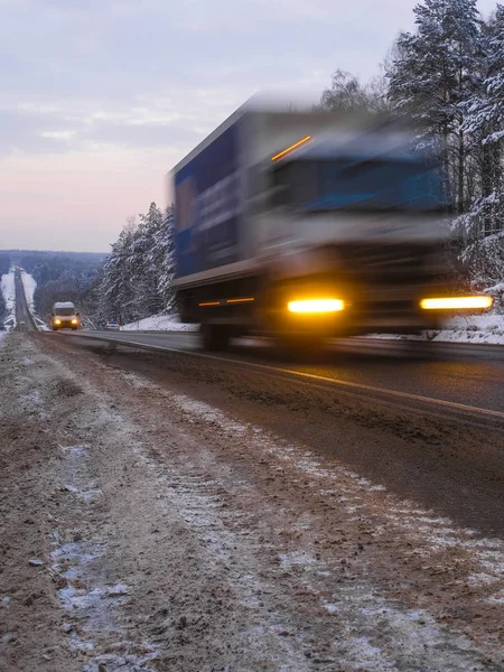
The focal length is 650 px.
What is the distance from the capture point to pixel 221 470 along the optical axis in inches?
163

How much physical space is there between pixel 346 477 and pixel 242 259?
25.0 ft

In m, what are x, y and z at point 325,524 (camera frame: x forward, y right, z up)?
(3.11, 0.35, -0.90)

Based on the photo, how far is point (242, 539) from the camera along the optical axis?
9.68 feet

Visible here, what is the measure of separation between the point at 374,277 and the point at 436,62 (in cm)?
2364

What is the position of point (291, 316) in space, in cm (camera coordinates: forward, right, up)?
(1024, 63, 31)

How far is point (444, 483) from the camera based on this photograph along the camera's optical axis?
3781mm

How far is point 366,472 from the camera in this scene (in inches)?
160

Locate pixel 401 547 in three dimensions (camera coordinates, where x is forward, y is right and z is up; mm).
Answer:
(2811, 647, -914)

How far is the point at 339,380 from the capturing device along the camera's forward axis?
323 inches

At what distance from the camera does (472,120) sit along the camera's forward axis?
23703 millimetres

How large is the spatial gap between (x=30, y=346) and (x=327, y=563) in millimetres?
16196

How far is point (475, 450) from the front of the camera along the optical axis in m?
4.45

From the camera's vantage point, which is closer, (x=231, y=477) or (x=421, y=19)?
(x=231, y=477)

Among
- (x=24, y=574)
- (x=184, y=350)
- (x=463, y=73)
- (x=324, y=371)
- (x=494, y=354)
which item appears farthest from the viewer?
(x=463, y=73)

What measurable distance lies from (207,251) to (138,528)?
10563 mm

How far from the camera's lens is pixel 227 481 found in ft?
12.8

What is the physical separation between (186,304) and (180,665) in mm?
14245

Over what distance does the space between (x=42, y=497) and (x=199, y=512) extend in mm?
1000

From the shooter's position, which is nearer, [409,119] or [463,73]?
[409,119]

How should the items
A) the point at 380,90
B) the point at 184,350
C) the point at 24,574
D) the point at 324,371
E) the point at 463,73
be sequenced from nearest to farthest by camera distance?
1. the point at 24,574
2. the point at 324,371
3. the point at 184,350
4. the point at 463,73
5. the point at 380,90

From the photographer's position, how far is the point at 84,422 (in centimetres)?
597
